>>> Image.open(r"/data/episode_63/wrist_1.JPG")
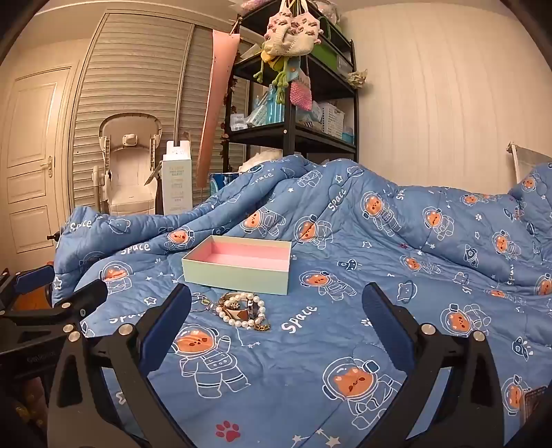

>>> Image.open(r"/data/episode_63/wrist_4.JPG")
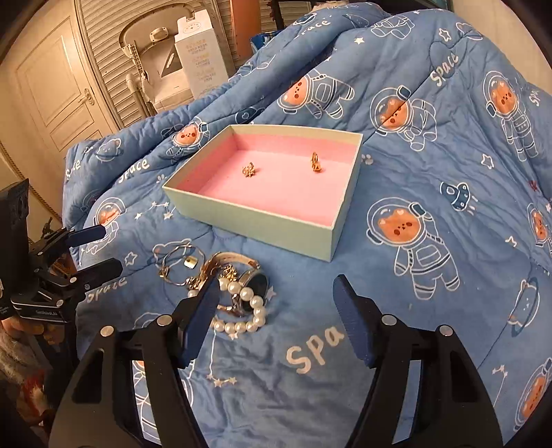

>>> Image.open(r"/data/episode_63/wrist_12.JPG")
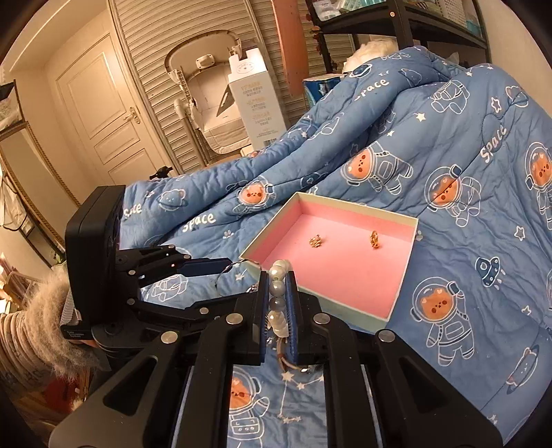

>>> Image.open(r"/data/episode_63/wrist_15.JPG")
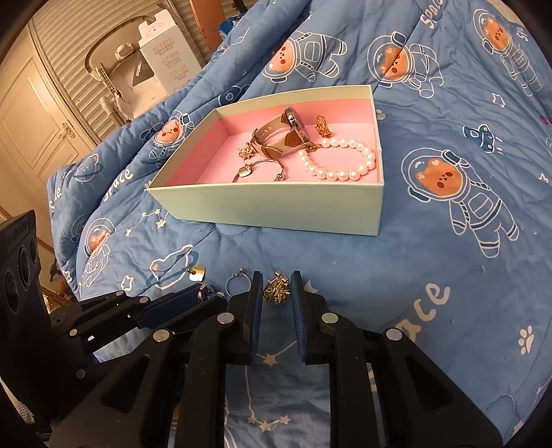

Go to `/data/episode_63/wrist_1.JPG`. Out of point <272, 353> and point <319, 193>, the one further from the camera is point <319, 193>.
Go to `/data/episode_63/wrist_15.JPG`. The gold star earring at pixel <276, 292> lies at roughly 12.8 centimetres from the camera.
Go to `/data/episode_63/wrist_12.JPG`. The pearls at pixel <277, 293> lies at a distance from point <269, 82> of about 55.0 centimetres.
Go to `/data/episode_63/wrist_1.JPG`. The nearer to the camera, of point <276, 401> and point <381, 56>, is point <276, 401>.
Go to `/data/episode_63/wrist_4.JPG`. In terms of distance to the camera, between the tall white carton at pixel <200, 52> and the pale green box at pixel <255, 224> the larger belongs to the tall white carton.
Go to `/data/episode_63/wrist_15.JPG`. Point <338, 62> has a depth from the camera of 19.4 centimetres.
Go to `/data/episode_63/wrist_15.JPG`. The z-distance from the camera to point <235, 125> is 26.5 centimetres.
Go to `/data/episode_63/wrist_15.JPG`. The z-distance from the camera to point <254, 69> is 25.5 centimetres.
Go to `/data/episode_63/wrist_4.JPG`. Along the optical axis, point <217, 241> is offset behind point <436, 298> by 9.1 centimetres.
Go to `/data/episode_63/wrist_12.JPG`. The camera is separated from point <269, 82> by 47.9 centimetres.
